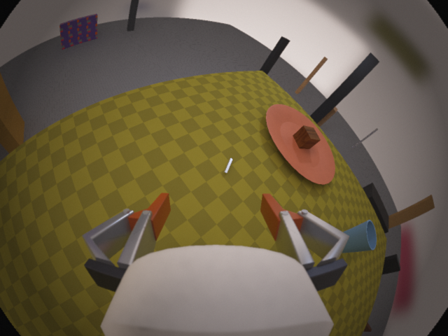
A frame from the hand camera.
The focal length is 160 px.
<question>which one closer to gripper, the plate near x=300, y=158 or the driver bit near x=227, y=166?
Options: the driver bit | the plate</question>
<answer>the driver bit</answer>
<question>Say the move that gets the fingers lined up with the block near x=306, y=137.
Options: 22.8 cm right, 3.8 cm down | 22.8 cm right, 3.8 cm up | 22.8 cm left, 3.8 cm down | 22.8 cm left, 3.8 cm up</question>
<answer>22.8 cm right, 3.8 cm up</answer>
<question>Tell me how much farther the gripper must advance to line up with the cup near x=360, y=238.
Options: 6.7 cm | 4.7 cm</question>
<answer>4.7 cm</answer>
